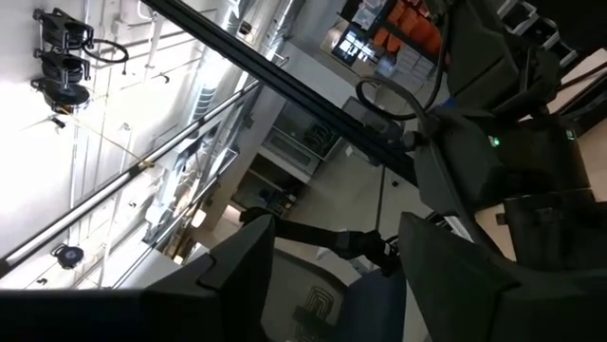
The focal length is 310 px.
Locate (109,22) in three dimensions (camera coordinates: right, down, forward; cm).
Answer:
(-168.9, -130.6, 262.8)

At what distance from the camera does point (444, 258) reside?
7.5 cm

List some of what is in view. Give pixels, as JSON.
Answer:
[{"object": "ceiling", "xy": [101, 178]}]

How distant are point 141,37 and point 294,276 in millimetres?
2894

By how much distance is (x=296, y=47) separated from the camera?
16.247 feet

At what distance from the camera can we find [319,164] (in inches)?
196.08

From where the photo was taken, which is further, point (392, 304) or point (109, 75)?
point (109, 75)

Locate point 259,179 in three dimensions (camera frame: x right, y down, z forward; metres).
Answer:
(-0.732, 0.096, 5.010)

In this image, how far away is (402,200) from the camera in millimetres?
3145

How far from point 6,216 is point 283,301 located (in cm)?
275.4

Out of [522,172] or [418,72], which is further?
[418,72]

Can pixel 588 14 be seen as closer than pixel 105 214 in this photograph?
Yes

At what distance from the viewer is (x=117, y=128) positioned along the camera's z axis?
336.6cm

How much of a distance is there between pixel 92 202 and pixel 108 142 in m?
1.106

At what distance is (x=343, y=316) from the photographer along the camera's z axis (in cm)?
154.7

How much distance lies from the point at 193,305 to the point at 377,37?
2745 mm

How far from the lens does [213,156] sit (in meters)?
5.115

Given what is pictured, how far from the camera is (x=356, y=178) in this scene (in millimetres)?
4641
